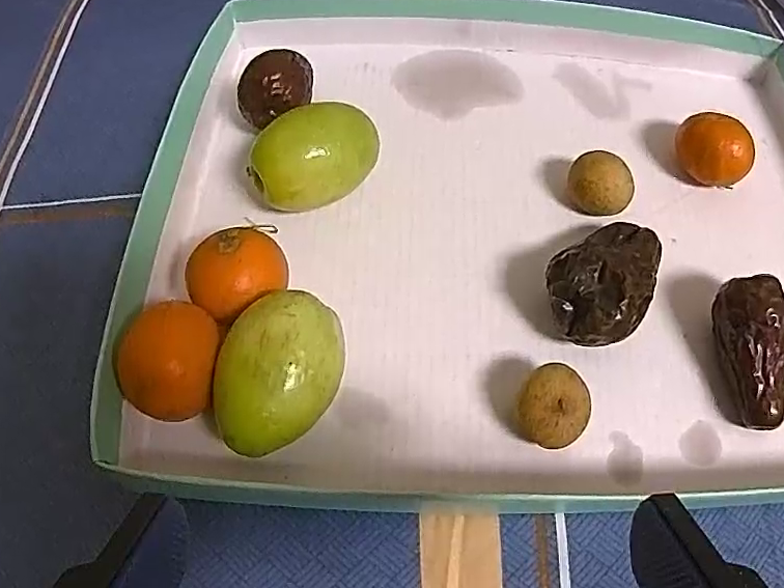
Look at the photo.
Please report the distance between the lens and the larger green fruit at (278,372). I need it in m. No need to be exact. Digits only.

0.18

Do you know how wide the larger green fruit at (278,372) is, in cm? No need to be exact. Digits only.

5

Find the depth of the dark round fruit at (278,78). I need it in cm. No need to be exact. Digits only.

24

